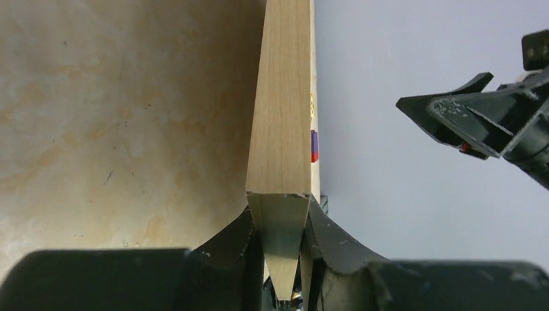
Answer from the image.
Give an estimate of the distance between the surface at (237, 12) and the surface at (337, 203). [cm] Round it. about 61 centimetres
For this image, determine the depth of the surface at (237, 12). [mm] about 369 millimetres
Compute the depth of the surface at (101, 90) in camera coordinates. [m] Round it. about 0.20 metres
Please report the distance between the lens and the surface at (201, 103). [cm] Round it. about 31 centimetres
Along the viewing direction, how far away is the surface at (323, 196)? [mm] about 850 millimetres
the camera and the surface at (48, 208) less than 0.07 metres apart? no
